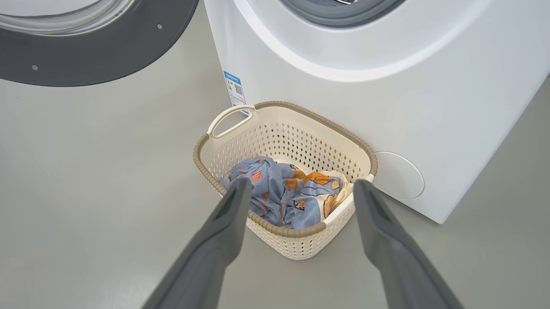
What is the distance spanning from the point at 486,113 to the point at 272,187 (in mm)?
307

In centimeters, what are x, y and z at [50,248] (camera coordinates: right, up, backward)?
(-39.4, -16.5, -47.4)

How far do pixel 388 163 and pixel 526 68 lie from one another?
0.735ft

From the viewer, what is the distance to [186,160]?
606 mm

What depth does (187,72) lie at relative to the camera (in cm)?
91.6

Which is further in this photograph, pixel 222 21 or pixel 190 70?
pixel 190 70

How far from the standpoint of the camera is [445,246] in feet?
1.30

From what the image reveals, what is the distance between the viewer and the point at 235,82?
0.62 metres

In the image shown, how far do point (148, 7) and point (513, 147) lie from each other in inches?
29.74

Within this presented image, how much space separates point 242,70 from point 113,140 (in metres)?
0.39

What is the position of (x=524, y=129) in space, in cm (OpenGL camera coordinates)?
(58.4, 5.7, -55.3)

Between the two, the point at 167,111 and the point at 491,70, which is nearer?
the point at 491,70

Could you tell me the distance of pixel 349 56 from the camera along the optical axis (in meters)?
0.37

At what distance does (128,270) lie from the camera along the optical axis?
0.43m

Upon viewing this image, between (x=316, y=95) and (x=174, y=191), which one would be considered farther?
(x=174, y=191)

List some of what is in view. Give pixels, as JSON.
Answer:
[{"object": "seal ring", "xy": [346, 16]}]

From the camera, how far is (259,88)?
56.1 centimetres

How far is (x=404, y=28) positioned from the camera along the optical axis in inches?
11.60
